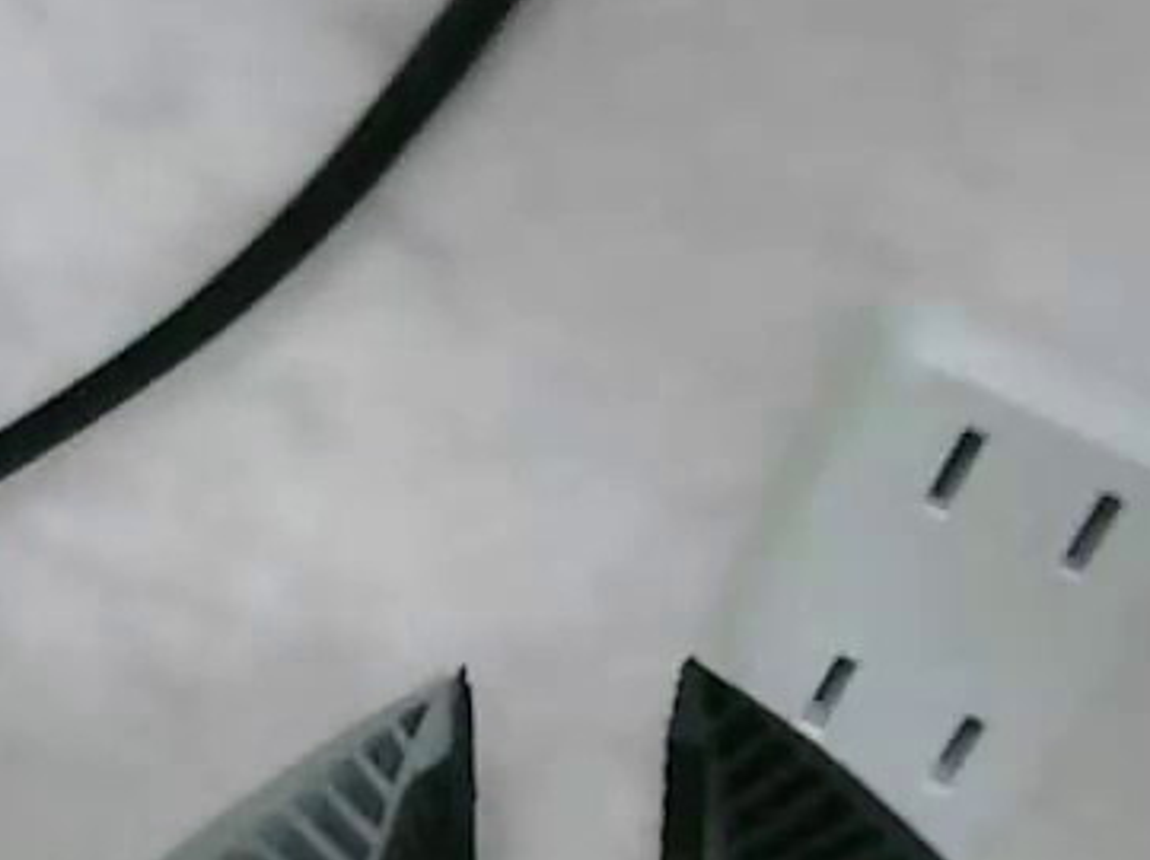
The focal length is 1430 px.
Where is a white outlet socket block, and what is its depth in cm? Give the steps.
Location: (979, 530)
Endpoints: (783, 480), (1117, 671)
Apparent span = √((1117 − 783)² + (671 − 480)²) = 385 px
Actual span ≈ 3.7 cm
Depth = focal length × actual span / apparent span = 1430 × 3.7 / 385 = 13.7 cm
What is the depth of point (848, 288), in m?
0.13
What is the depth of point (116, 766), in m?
0.15
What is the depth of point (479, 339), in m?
0.14
